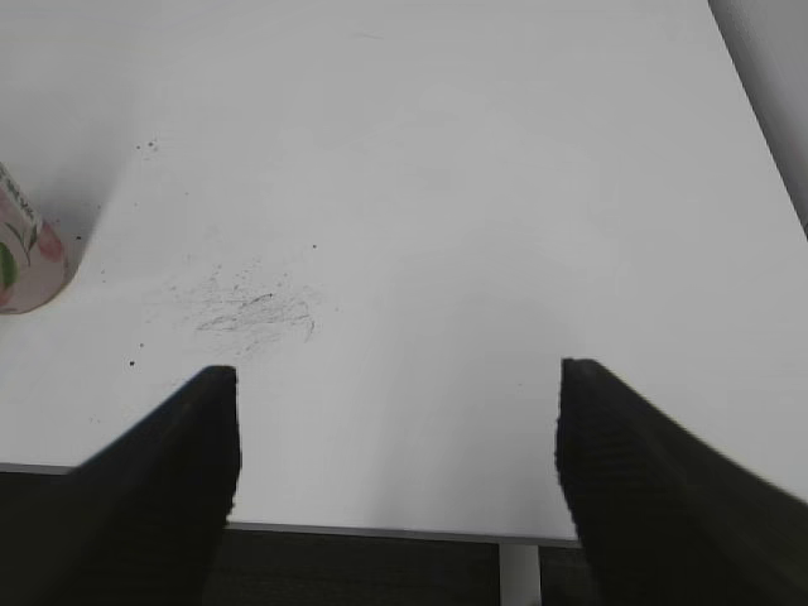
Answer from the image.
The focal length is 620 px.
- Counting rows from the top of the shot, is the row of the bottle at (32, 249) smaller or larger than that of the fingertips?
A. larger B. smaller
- B
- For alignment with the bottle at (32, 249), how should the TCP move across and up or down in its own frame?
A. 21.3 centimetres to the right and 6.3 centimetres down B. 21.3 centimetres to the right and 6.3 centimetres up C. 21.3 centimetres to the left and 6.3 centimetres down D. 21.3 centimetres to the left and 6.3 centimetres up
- C
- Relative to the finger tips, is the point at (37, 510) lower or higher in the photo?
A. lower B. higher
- A
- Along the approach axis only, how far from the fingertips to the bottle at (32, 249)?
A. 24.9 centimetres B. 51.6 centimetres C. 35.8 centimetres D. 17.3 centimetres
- A
